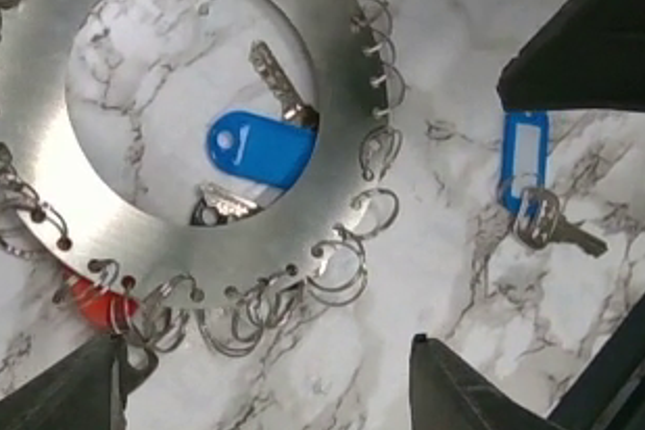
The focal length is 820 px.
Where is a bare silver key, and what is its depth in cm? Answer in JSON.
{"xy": [297, 111], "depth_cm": 28.9}
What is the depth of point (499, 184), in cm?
32.7
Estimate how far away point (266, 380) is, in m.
0.289
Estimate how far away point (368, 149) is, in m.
0.292
